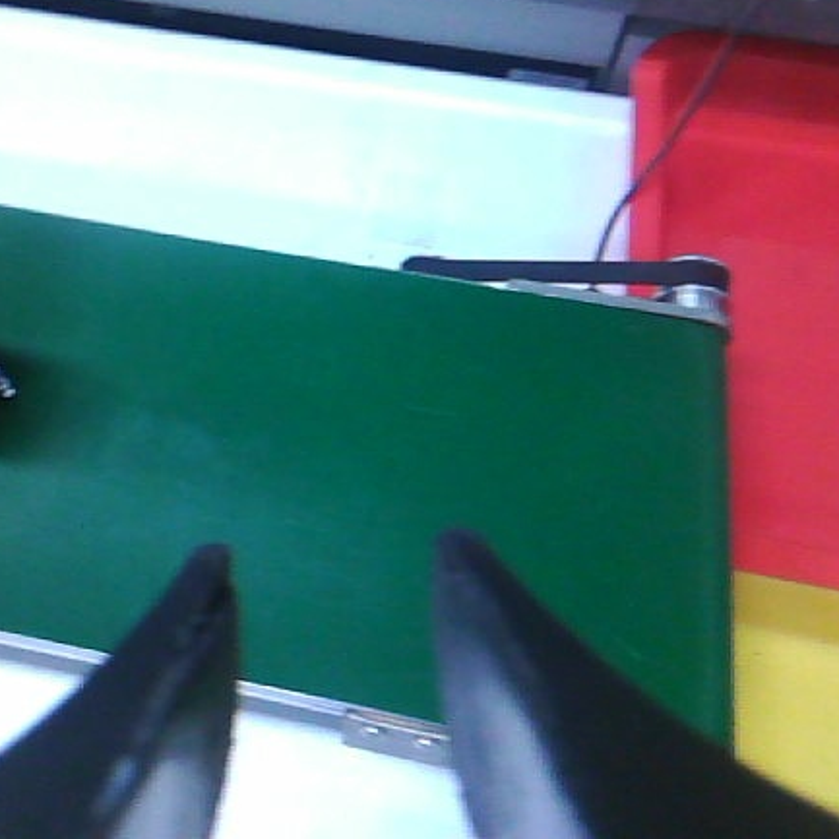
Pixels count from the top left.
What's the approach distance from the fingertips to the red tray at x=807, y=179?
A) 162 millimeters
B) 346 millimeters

B

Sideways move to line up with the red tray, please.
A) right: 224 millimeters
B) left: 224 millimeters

A

